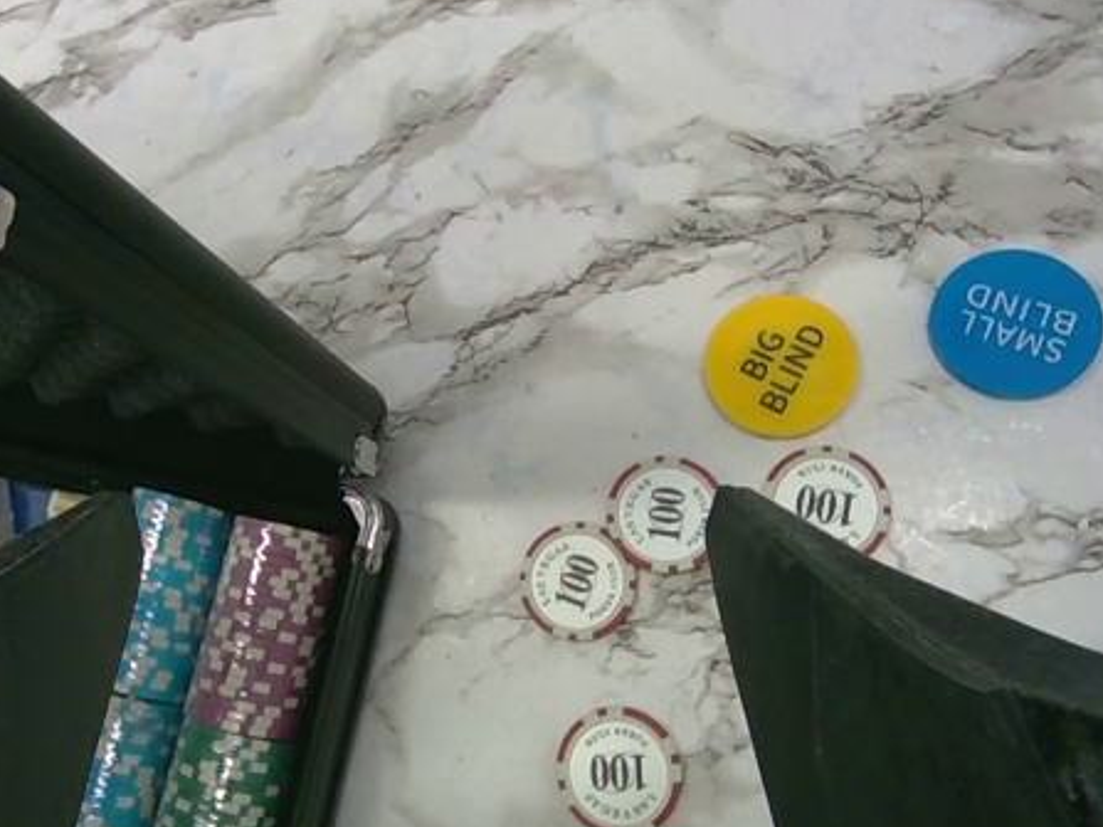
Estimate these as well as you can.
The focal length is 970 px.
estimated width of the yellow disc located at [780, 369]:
5 centimeters.
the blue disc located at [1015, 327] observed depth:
31 centimeters.
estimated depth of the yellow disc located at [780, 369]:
33 centimeters.
